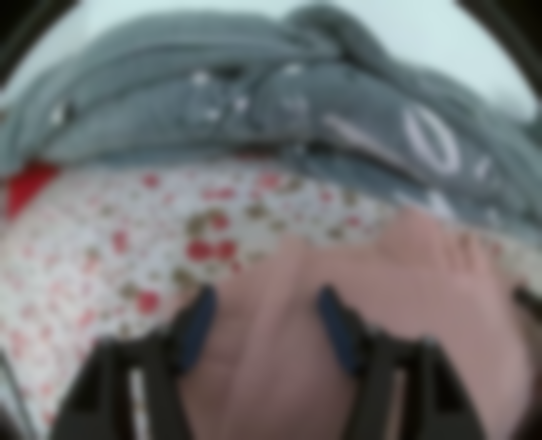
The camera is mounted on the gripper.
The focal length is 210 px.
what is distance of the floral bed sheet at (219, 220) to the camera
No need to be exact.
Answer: 19 centimeters
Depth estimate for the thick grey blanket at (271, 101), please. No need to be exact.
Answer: 17 centimeters
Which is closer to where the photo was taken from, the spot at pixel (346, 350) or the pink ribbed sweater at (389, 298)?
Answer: The spot at pixel (346, 350)
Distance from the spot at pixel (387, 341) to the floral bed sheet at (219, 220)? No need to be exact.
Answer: 17 centimeters
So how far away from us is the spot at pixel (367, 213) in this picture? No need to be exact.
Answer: 20 centimeters
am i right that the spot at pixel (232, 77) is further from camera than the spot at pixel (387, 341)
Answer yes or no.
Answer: Yes
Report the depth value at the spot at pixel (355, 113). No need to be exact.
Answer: 16 centimeters
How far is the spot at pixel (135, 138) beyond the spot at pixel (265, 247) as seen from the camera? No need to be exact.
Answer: 5 centimeters
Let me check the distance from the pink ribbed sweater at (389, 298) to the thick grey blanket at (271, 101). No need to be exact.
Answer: 20 centimeters
